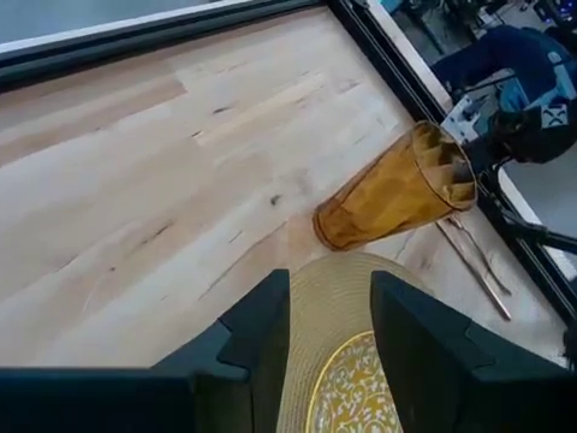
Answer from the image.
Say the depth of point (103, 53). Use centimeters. 36.8 cm
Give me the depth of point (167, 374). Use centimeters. 3.4 cm
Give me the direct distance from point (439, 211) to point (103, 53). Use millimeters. 339 mm
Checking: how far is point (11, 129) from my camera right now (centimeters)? 30.9 cm
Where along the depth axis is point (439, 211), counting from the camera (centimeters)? 33.0 cm
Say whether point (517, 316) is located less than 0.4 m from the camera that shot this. No
